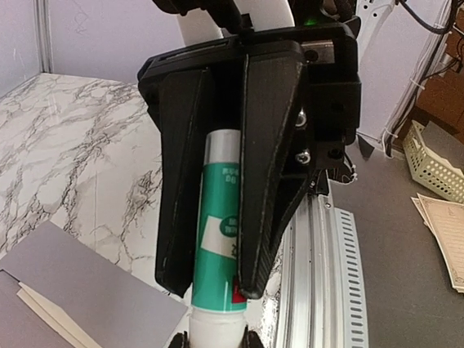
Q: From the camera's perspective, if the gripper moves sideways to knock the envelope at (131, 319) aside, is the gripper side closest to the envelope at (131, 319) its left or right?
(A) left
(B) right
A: A
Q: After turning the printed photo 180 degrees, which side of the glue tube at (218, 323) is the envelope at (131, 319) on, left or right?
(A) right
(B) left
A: A
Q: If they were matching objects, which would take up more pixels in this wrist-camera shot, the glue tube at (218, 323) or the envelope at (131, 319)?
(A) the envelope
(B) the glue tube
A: B
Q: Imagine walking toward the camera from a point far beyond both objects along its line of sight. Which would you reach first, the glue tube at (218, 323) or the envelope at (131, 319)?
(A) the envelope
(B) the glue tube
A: A
